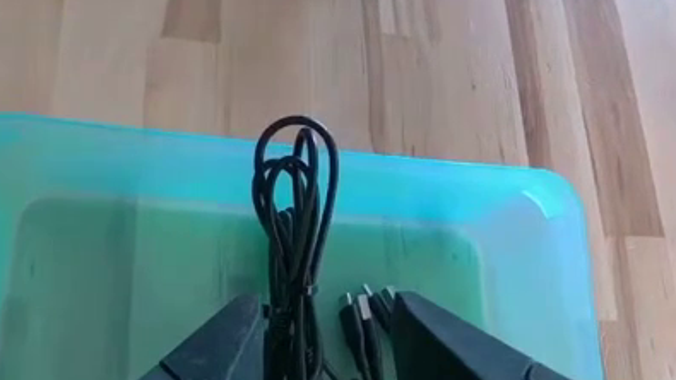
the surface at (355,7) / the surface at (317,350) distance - 8 inches
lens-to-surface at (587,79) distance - 15 inches
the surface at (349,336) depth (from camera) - 10 inches
